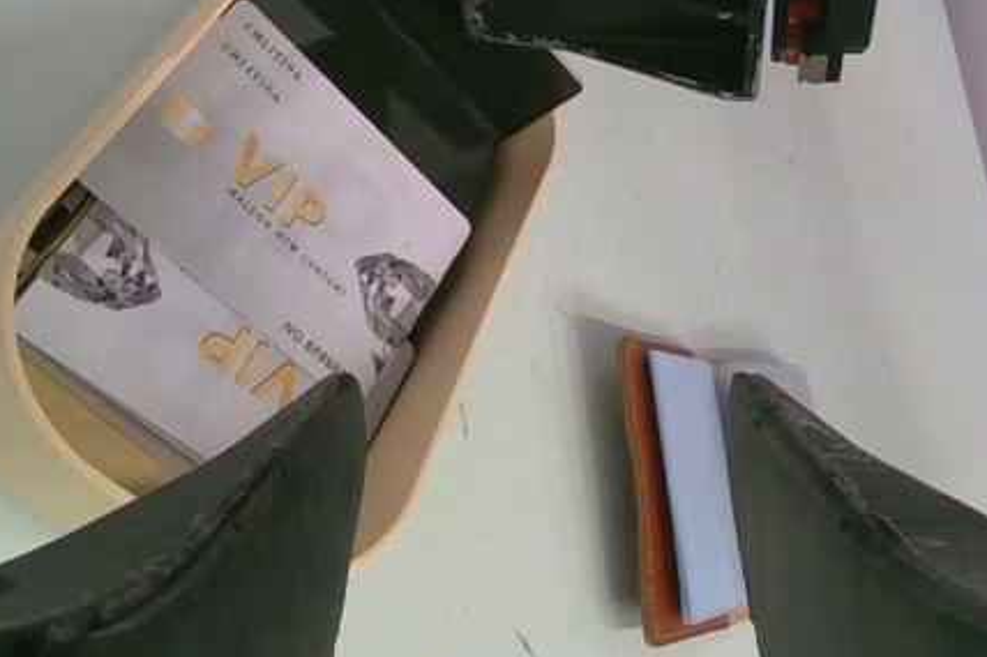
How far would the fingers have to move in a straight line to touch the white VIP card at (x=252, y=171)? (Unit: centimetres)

Approx. 11.6 centimetres.

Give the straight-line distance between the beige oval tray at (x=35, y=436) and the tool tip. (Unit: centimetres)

Approx. 9.0 centimetres.

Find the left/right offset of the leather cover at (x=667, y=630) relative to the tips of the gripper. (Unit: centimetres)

3.9 centimetres right.

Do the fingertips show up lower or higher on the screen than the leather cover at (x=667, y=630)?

Higher.

